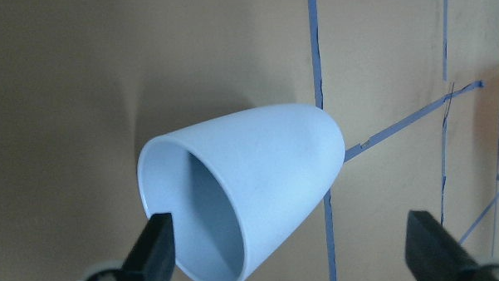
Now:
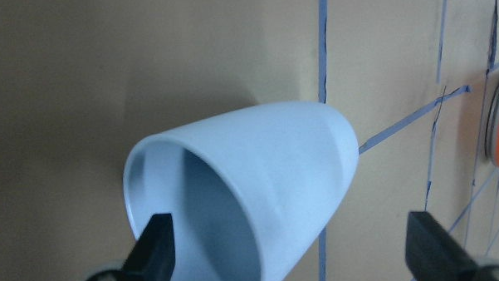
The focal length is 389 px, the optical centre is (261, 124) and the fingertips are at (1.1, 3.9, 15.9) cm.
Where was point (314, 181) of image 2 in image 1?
[295, 180]
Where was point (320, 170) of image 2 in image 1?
[300, 170]
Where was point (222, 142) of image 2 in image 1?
[217, 143]
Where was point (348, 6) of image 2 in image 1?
[339, 14]
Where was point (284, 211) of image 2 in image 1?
[267, 205]
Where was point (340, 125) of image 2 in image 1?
[325, 124]
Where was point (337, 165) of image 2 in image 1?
[317, 165]
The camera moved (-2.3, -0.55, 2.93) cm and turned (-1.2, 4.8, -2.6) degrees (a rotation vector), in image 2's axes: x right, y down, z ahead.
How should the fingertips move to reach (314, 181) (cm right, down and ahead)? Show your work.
Same point in image 1: (295, 180)
Lens distortion: small
Without the rotation = (295, 180) rotated by (1.2, -4.8, 2.6) degrees = (260, 172)
Shift in x = 260 - 314 = -54 px
Pixels from centre = 260 - 261 = -1 px
Depth = (focal length * move right - pixels from centre * move ahead) / shift = (389 * (-2.3) - (-1) * 2.93) / (-54) = (-894.7 - (-2.93)) / (-54) = -891.77 / (-54) = 16.5 cm
Right of the camera = (x - centre x) * depth / focal length = (314 - 261) * 16.5 / 389 = 2.2 cm
Down from the camera = (y - centre y) * depth / focal length = (181 - 124) * 16.5 / 389 = 2.4 cm
Offset = (right, down, depth) - fingertips = (2.2, 2.4, 16.5) - (1.1, 3.9, 15.9) = (1.1, -1.5, 0.6) cm
Between the fingers? maybe
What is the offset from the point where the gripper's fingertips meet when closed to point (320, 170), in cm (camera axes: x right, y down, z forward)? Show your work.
Same point in image 1: (300, 170)
Lens distortion: small
Without the rotation = (300, 170) rotated by (1.2, -4.8, 2.6) degrees = (265, 163)
Shift in x = 265 - 320 = -55 px
Pixels from centre = 265 - 261 = 4 px
Depth = (focal length * move right - pixels from centre * move ahead) / shift = (389 * (-2.3) - 4 * 2.93) / (-55) = (-894.7 - 11.72) / (-55) = -906.42 / (-55) = 16.5 cm
Right of the camera = (x - centre x) * depth / focal length = (320 - 261) * 16.5 / 389 = 2.5 cm
Down from the camera = (y - centre y) * depth / focal length = (170 - 124) * 16.5 / 389 = 2.0 cm
Offset = (right, down, depth) - fingertips = (2.5, 2.0, 16.5) - (1.1, 3.9, 15.9) = (1.4, -1.9, 0.6) cm
Between the fingers? maybe
